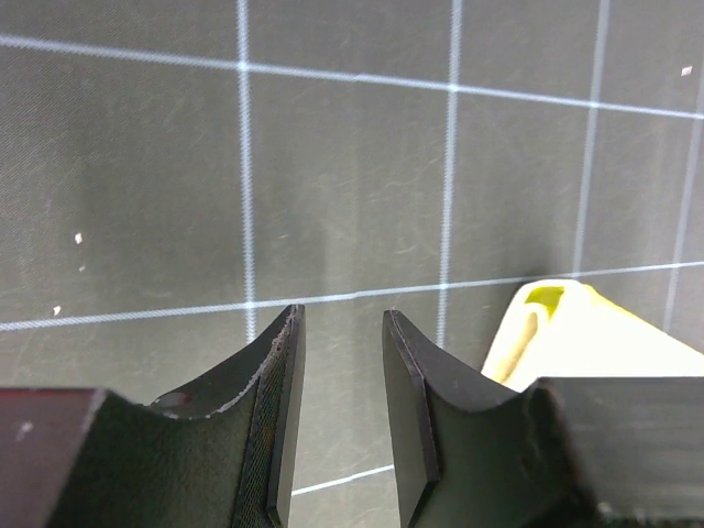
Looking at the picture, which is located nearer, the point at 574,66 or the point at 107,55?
the point at 107,55

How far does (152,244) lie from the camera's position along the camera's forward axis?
187 mm

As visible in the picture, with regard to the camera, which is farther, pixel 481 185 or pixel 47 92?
pixel 481 185

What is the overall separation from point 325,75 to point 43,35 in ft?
0.364

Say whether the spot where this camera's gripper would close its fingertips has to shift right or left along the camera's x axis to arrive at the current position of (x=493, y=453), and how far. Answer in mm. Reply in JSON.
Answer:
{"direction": "right", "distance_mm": 19}

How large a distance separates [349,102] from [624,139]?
0.638ft

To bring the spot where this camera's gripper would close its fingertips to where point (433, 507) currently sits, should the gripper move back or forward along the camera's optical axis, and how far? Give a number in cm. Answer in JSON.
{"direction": "back", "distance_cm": 7.5}

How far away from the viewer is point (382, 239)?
0.227 meters

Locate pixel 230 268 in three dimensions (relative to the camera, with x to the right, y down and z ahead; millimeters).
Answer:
(-57, 1, 201)

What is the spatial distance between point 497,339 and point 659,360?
0.147 m

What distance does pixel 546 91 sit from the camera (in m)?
0.250

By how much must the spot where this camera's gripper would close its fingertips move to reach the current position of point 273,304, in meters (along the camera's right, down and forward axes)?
(-0.036, 0.000, 0.062)

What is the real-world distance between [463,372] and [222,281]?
14.1 cm

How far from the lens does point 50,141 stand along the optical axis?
0.546 ft

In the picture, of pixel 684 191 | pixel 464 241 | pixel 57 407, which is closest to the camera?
pixel 57 407

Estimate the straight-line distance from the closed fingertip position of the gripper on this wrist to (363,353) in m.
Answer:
0.092

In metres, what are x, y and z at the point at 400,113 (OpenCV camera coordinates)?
(0.024, -0.078, 0.219)

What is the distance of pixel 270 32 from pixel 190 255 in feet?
0.344

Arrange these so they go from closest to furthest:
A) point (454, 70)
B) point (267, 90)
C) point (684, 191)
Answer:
point (267, 90)
point (454, 70)
point (684, 191)

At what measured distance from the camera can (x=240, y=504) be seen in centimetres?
6.8

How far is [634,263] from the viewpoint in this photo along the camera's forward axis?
30.6 centimetres

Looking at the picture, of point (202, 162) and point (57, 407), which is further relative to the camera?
point (202, 162)

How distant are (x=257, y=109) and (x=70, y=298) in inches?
4.47

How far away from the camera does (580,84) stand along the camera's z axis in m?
0.259

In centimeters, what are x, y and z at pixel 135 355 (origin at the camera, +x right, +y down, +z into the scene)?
(-9.7, 4.0, 19.2)

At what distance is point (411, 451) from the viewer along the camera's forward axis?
0.276 feet

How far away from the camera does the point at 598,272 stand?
294 mm
